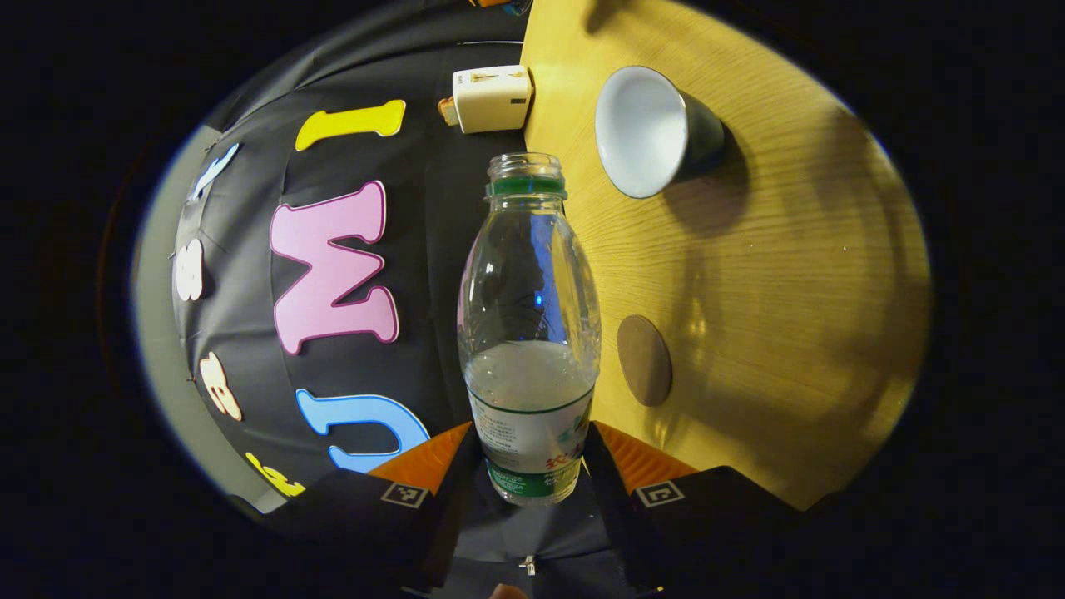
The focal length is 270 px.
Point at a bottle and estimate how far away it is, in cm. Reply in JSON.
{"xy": [530, 335], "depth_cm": 8.9}
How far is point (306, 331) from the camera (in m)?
0.392
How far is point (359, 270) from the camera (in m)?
0.429
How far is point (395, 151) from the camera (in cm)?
43.8
